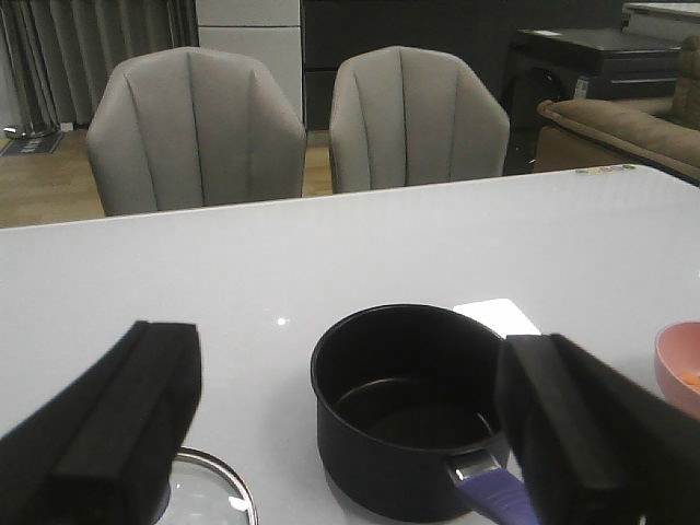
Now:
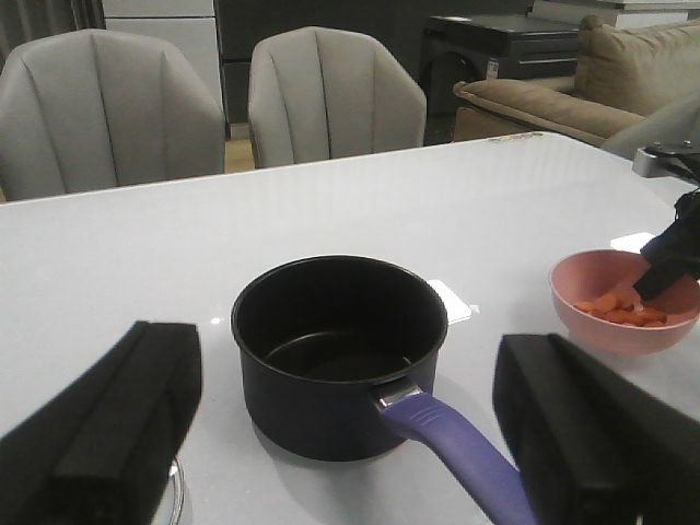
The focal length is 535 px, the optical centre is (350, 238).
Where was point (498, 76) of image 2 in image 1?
[587, 95]
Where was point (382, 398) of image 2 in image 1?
[458, 469]
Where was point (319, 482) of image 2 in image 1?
out of view
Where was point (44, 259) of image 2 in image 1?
[137, 277]
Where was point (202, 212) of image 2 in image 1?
[282, 237]
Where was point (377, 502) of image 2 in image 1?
out of view
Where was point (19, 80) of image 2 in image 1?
[120, 95]
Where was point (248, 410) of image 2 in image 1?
[320, 454]
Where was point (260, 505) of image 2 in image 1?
out of view
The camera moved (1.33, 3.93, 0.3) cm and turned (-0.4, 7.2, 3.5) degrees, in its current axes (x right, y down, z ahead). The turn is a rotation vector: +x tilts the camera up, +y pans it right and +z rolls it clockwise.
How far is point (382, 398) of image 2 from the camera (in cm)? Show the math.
Same point in image 1: (458, 469)
Lens distortion: small
Corrected for the turn = (458, 469) rotated by (0.4, -7.2, -3.5) degrees = (403, 455)
Shift in y = 455 - 398 = 57 px
Pixels from centre = 455 - 238 = 217 px
Depth = (focal length · move down - pixels from centre · move ahead) / shift = (535 · 3.93 - 217 · 0.3) / 57 = (2102.55 - 65.1) / 57 = 2037.45 / 57 = 35.7 cm
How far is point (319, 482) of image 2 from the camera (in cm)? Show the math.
Same point in image 1: out of view, so can't triangulate
Depth by eye ≈ 38.4 cm
